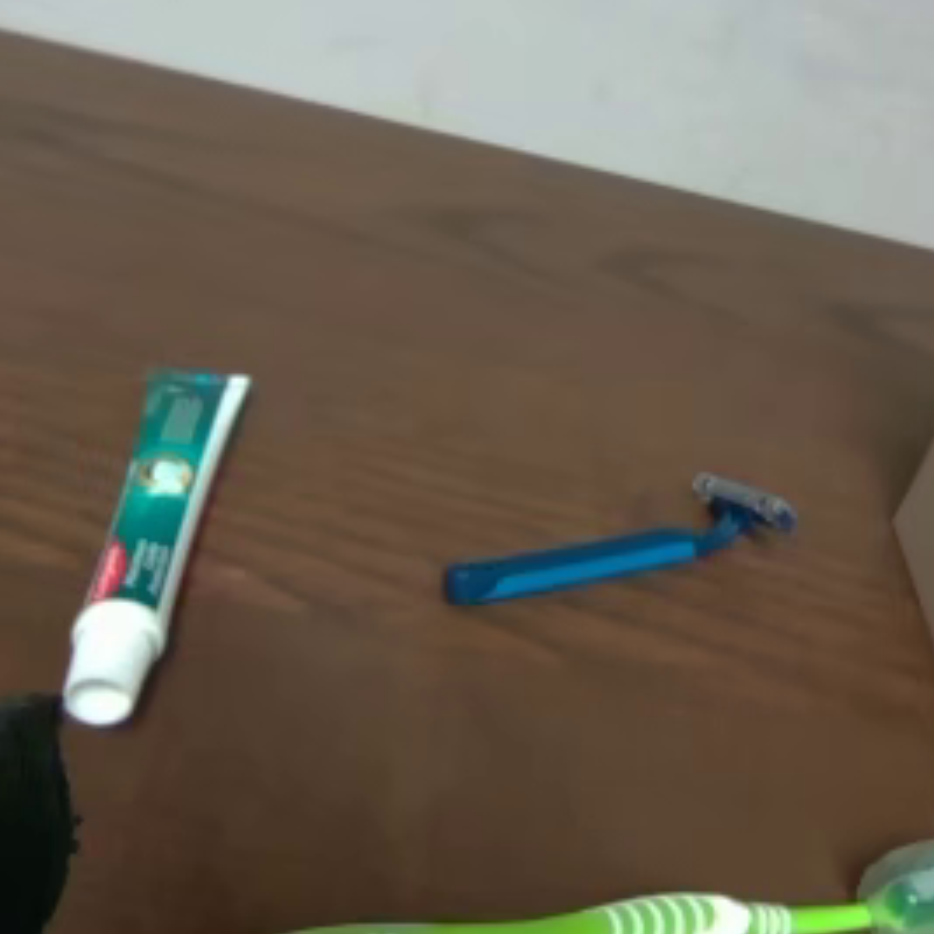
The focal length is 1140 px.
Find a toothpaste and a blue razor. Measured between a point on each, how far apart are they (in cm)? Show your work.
Toothpaste: at (197, 397), depth ≈ 35.5 cm
Blue razor: at (554, 568), depth ≈ 34.0 cm
Gap across the image ≈ 12.3 cm
Depth gap = 35.5 - 34.0 = 1.5 cm
Distance = sqrt(gap across the image^2 + depth gap^2) = sqrt(12.3^2 + 1.5^2) = 12.4 cm
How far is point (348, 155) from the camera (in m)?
0.560
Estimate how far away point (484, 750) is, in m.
0.292
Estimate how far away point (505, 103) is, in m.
0.601
